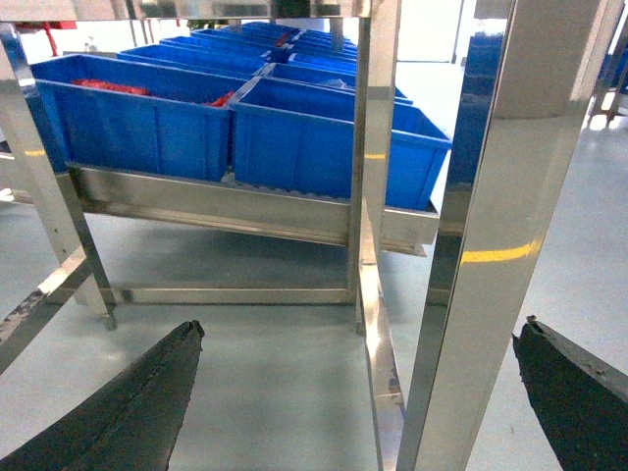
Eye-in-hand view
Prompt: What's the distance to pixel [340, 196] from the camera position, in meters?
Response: 0.901 meters

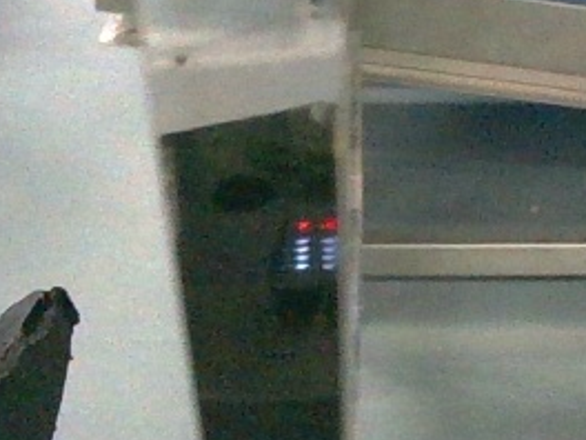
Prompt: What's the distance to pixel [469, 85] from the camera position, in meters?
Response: 0.849 meters

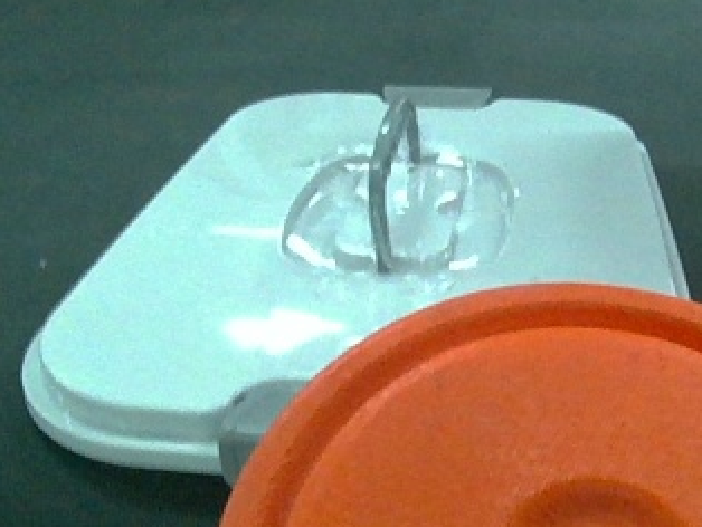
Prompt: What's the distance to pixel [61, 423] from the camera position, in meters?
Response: 0.301 meters

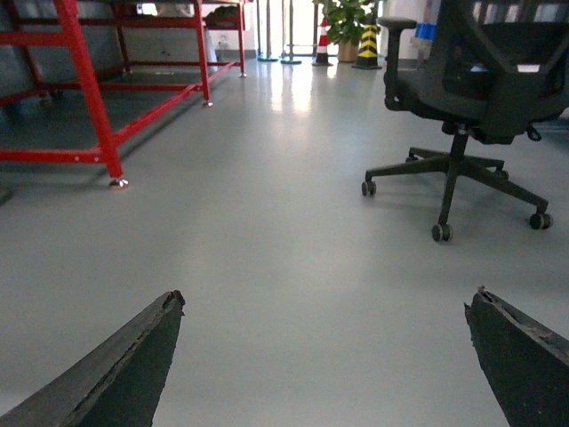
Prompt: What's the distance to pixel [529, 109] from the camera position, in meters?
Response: 0.985 meters

